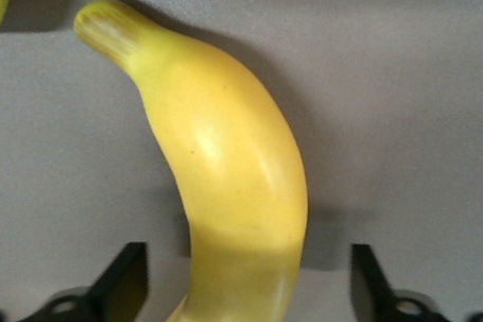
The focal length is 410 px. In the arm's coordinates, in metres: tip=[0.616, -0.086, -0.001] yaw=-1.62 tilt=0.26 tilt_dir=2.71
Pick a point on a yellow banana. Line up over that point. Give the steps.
Yellow banana: at (229, 176)
Where the gripper would land: (248, 271)
Error right in the picture: about 0.002 m
Error up in the picture: about 0.058 m
Picture right, in the arm's axes = (cos(yaw), sin(yaw)) = (cos(-1.62), sin(-1.62)) = (-0.049, -0.999)
Picture up, in the arm's axes = (-sin(yaw), cos(yaw)) = (0.999, -0.049)
Move = error right * picture right + error up * picture up = 0.002 * (-0.049, -0.999) + 0.058 * (0.999, -0.049) = (0.058, -0.005) m
Target = tip + move = (0.616, -0.086) + (0.058, -0.005) = (0.674, -0.091) m
Length of the move = sqrt(0.058^2 + (-0.005)^2) = 0.058 m
Lined up before the move (within 0.02 m)? 0.058 >= 0.02, so no
